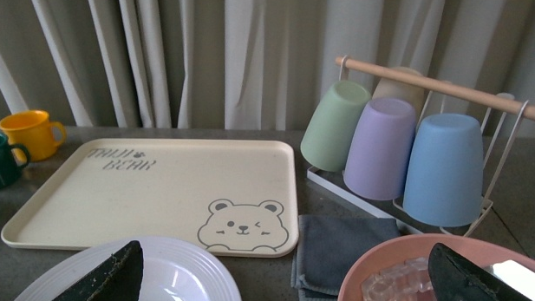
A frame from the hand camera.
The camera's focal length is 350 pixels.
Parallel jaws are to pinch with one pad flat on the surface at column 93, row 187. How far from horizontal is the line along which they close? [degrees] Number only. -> 89
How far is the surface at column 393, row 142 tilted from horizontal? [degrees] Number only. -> 83
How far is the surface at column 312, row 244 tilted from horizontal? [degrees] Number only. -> 3
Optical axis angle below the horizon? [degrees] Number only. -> 29
